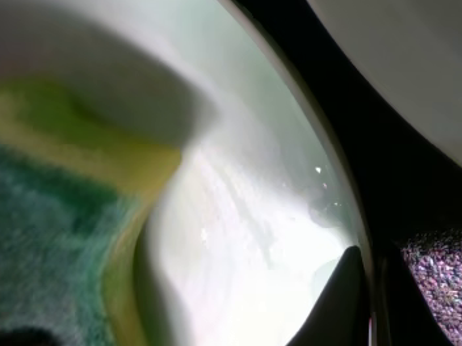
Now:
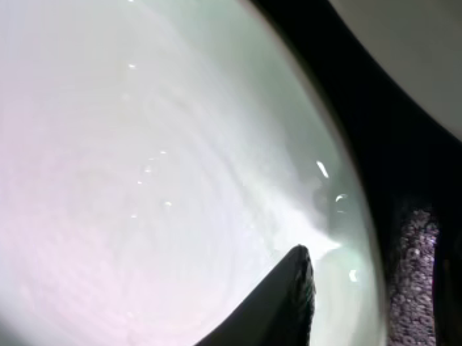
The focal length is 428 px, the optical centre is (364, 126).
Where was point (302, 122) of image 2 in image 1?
[291, 133]
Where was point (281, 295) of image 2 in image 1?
on the gripper
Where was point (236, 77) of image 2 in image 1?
[227, 89]
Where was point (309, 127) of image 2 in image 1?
[297, 138]
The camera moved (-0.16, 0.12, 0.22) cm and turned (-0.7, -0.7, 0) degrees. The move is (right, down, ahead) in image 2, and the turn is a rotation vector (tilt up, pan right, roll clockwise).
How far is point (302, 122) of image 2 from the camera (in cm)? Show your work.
In image 1: (291, 133)
Lens distortion: small
Without the rotation = (291, 133) rotated by (0.7, 0.7, 0) degrees = (296, 128)
Parallax in x = 296 - 302 = -6 px, too small to triangulate
Depth ≈ 9.8 cm
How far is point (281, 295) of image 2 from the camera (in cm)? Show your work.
In image 1: it moves with the camera, so can't triangulate
Depth ≈ 7.3 cm
